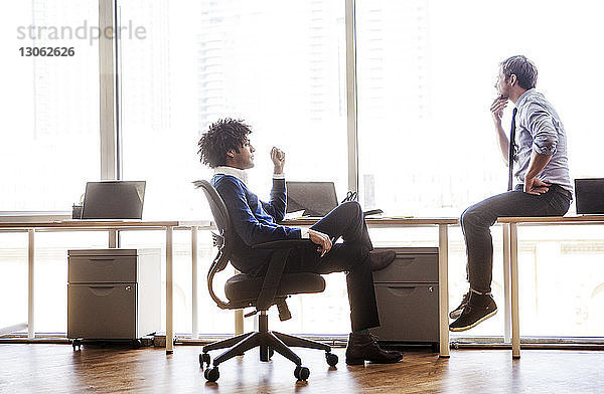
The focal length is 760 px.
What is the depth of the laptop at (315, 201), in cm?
436.7
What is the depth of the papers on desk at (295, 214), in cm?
425.8
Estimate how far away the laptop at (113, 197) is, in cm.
455.5
